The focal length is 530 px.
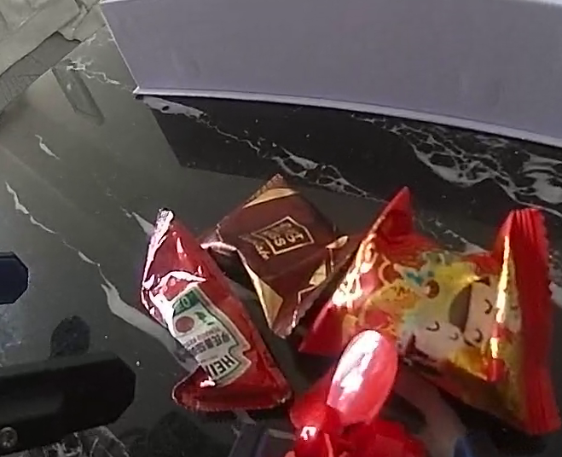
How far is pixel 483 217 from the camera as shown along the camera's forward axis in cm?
16.3

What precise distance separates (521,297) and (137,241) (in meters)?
0.144

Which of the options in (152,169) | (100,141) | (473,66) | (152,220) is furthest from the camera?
(100,141)

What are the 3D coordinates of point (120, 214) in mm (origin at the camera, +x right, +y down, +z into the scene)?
(-67, -7, 214)

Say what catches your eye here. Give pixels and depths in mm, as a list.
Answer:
- small red fan (349, 436): 106 mm

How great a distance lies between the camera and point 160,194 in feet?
0.700

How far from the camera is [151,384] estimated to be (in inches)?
6.23

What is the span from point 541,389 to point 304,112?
152mm

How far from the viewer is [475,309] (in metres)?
0.118

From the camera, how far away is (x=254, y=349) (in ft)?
0.472

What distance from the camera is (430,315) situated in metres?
0.115

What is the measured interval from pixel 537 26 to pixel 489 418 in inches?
4.74

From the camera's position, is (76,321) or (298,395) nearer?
(298,395)

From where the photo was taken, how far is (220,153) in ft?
0.718

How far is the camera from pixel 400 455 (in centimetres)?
10.8

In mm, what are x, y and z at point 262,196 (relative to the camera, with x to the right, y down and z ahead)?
(-7, -11, 184)

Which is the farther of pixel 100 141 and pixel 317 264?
pixel 100 141

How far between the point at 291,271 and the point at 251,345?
24 millimetres
